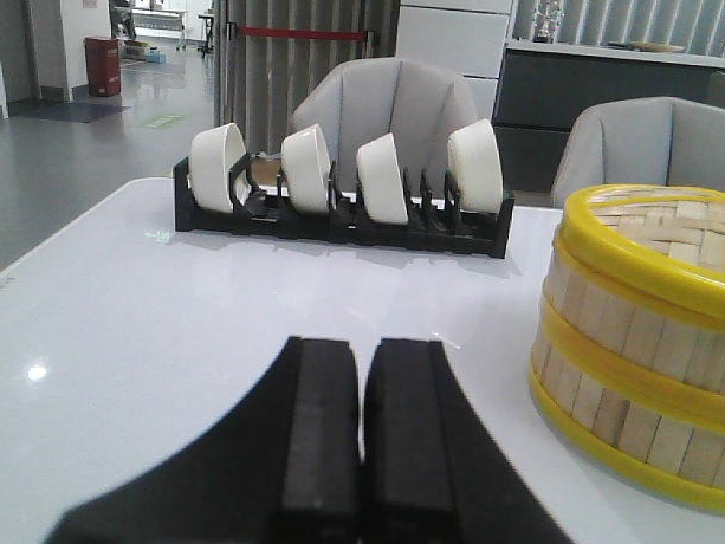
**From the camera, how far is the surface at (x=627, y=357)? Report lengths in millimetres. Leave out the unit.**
360

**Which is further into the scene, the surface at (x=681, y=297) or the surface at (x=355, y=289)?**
surface at (x=355, y=289)

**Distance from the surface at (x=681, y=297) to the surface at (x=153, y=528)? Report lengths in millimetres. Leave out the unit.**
328

